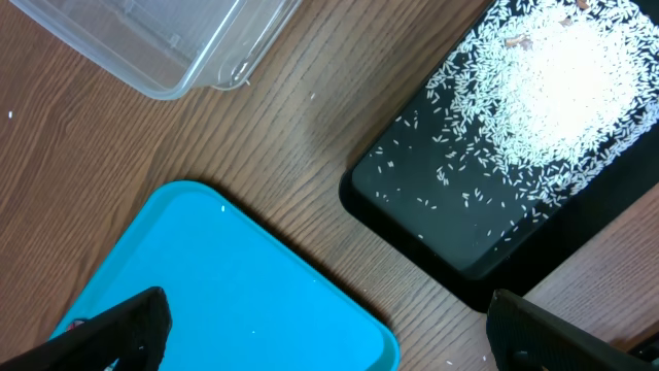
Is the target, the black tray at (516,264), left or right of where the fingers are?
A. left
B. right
B. right
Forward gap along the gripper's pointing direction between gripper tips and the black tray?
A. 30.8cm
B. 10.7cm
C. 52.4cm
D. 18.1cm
D. 18.1cm
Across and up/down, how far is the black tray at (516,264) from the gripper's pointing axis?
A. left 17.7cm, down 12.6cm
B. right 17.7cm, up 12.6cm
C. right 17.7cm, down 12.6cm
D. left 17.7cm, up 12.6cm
C. right 17.7cm, down 12.6cm
